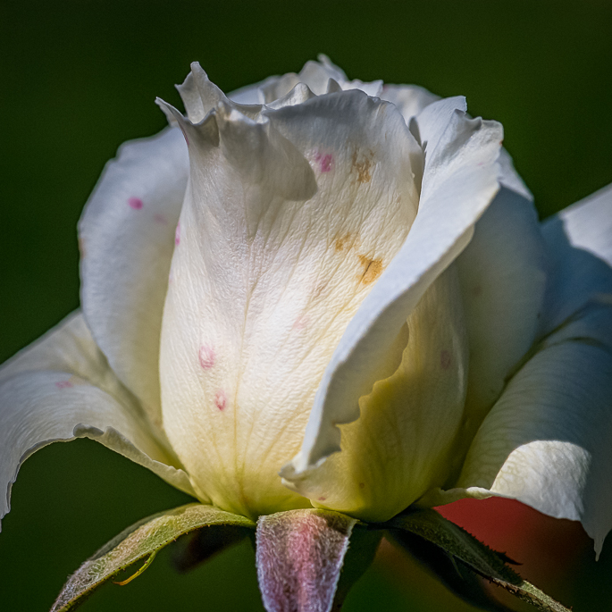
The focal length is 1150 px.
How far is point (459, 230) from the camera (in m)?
0.109
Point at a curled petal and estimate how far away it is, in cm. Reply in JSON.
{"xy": [273, 276], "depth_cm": 12.7}
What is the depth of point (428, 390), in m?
0.126
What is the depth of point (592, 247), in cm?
15.6
